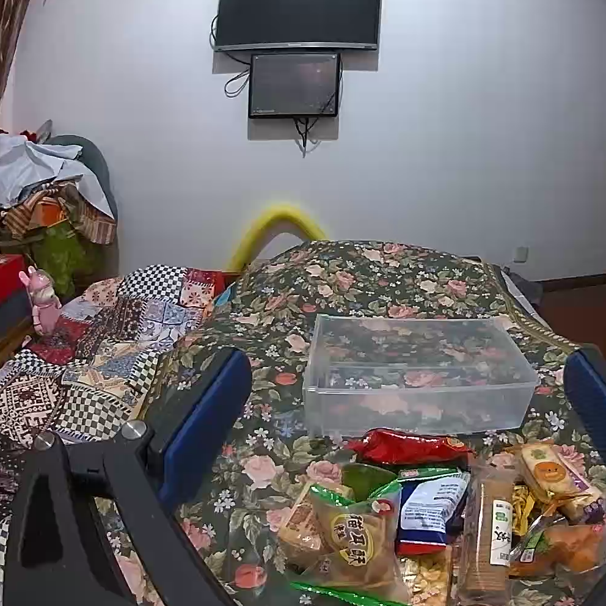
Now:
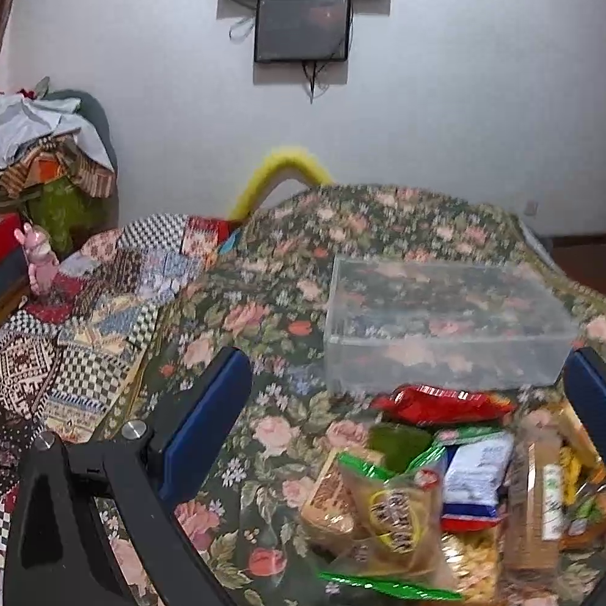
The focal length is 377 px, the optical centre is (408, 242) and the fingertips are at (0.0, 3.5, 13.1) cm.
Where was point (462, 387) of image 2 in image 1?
[428, 432]
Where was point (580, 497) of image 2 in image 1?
[533, 529]
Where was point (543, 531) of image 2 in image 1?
[490, 556]
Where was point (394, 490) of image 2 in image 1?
[352, 514]
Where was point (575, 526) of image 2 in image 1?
[525, 555]
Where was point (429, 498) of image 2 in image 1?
[384, 523]
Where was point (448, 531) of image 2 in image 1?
[404, 553]
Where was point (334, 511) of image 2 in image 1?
[305, 532]
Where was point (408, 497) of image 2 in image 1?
[365, 521]
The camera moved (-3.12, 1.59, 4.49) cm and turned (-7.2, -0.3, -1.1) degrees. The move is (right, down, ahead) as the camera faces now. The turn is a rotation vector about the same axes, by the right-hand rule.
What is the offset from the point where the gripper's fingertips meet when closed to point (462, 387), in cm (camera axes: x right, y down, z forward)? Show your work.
In image 1: (428, 432)
Lens distortion: large, but it mostly cancels out here
With the camera's turn undone = (428, 432) rotated by (7.2, 0.3, 1.1) degrees = (426, 376)
Shift in x = 426 - 462 = -36 px
Pixels from centre = 426 - 408 = 18 px
Depth = (focal length * move right - pixels from centre * move ahead) / shift = (377 * (-3.12) - 18 * 4.49) / (-36) = (-1176.24 - 80.82) / (-36) = -1257.06 / (-36) = 34.9 cm
Right of the camera ≈ 5.4 cm
Down from the camera ≈ 14.3 cm
From the fingertips = (right, down, depth) - fingertips = (5.4, 14.3, 34.9) - (0.0, 3.5, 13.1) = (5.4, 10.8, 21.8) cm
Between the fingers? no
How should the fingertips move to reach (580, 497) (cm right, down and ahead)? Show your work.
In image 1: (533, 529)
Lens distortion: too large to triangulate
Depth ≈ 22.0 cm
Right of the camera ≈ 13.4 cm
Down from the camera ≈ 19.8 cm
From the fingertips = (right, down, depth) - fingertips = (13.4, 19.8, 22.0) - (0.0, 3.5, 13.1) = (13.4, 16.3, 8.9) cm
Between the fingers? no
